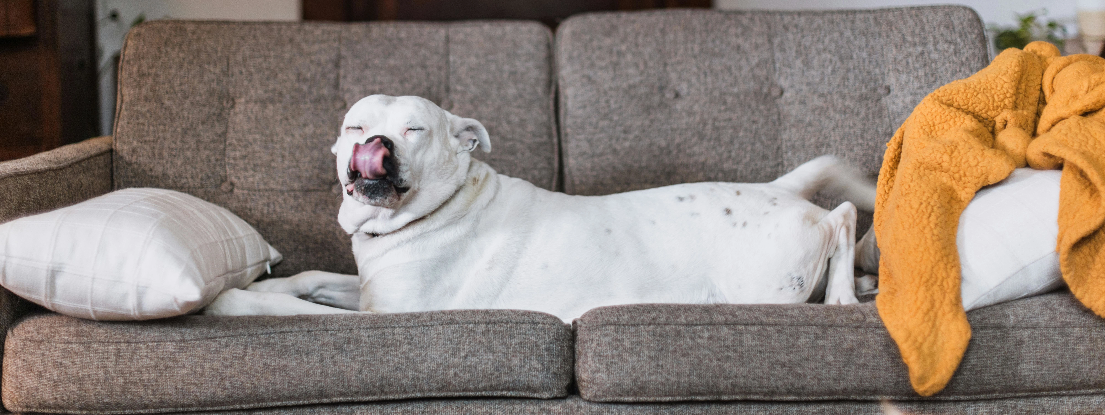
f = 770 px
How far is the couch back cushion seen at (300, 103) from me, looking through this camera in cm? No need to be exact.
126
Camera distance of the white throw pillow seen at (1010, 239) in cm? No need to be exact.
87
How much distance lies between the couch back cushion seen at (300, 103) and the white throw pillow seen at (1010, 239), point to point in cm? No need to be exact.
103
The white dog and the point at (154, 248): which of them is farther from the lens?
white dog
